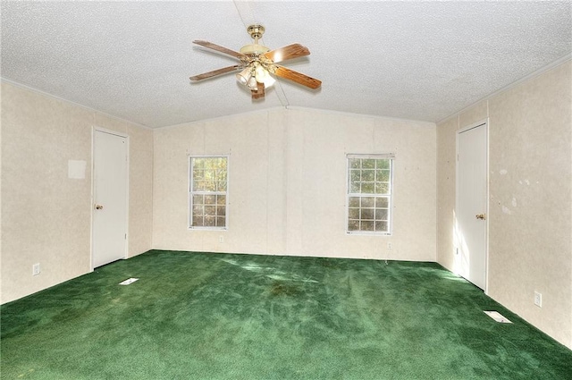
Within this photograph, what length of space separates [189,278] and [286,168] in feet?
8.19

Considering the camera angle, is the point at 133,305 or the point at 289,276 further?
the point at 289,276

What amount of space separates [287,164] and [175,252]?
2753mm

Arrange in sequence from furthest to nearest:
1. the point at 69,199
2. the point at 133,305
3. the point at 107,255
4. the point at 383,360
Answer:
1. the point at 107,255
2. the point at 69,199
3. the point at 133,305
4. the point at 383,360

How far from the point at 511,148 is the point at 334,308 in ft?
8.45

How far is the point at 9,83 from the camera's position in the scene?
115 inches

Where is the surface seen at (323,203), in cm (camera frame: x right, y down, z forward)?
(69, 25, 499)

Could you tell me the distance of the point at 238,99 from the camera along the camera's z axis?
172 inches

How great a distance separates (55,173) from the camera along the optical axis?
346 cm

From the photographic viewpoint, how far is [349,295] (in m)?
3.24

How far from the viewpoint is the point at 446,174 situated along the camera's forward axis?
4398 mm

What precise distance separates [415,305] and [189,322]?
238cm

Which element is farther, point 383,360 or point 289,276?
point 289,276

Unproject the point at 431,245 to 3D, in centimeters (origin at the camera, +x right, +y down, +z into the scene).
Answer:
(260, 99, 481)

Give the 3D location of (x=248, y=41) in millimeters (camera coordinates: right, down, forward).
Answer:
(-361, -1444, 2619)

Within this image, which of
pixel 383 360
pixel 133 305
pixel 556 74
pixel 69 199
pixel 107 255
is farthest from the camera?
pixel 107 255

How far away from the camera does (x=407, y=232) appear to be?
484 cm

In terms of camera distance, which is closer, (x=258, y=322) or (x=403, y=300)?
(x=258, y=322)

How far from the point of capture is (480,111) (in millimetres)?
3508

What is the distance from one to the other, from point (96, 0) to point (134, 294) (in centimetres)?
292

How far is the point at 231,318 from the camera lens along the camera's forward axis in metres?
2.63

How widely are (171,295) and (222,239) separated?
210cm

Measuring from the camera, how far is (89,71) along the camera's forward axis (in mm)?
2881
